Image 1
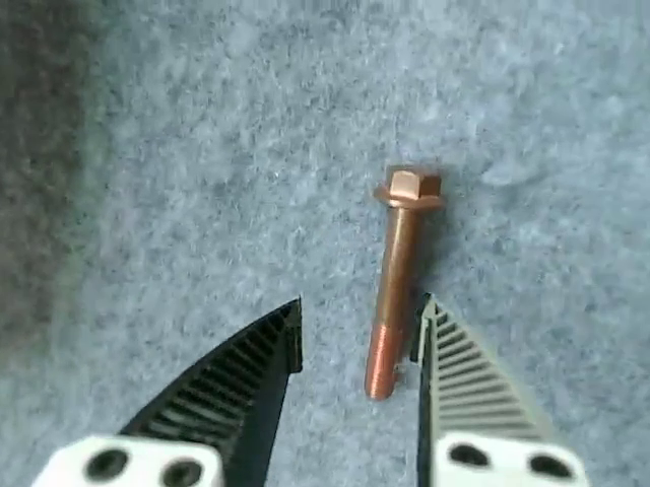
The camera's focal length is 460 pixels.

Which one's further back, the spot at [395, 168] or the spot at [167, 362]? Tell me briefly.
I'd go with the spot at [167, 362].
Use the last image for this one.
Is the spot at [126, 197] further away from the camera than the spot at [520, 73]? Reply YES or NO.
YES
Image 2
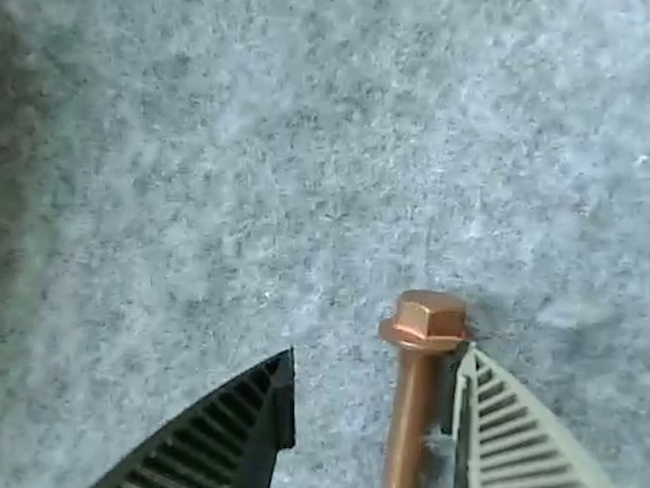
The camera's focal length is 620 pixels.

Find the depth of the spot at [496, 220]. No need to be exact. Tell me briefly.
The camera is 0.13 meters from the spot at [496, 220].
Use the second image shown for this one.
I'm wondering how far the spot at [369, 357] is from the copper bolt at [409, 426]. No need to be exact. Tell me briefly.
0.02 meters or so.
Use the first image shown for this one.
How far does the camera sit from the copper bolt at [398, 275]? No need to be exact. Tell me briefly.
About 0.13 meters from the camera.
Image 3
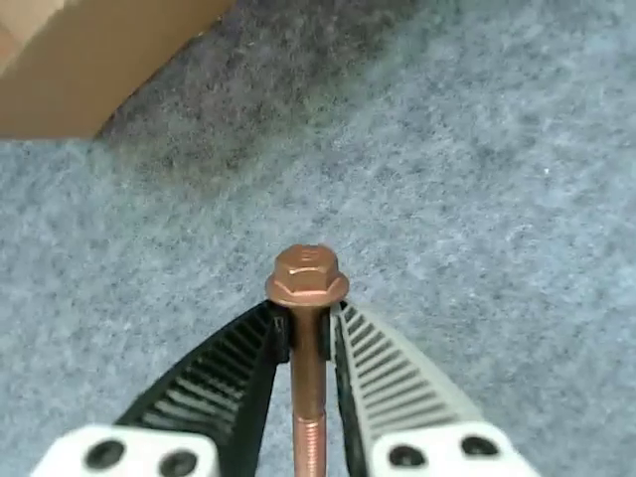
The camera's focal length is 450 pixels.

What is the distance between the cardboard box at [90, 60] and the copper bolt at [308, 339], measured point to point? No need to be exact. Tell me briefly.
I get 0.09 meters.
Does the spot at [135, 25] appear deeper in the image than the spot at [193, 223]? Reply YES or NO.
NO
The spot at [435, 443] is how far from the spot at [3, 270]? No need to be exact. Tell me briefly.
Just about 0.16 meters.
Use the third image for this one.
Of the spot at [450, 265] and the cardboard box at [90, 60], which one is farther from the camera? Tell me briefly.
Farther: the spot at [450, 265]
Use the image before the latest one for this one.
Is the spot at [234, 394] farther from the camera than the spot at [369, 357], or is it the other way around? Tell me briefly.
I'd go with the spot at [369, 357].
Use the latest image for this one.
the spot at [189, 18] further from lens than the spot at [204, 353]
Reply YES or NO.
YES
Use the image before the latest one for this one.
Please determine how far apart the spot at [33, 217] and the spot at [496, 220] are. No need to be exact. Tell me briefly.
The distance is about 0.11 meters.
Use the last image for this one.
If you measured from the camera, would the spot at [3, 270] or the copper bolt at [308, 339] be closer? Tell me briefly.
The copper bolt at [308, 339] is nearer the lens.
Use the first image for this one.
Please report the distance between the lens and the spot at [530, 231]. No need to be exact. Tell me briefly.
It's 0.13 meters away.
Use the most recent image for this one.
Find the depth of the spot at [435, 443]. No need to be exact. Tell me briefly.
Estimated at 0.07 meters.
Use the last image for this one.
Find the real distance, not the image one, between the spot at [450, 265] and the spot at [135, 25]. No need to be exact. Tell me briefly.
Around 0.11 meters, point to point.
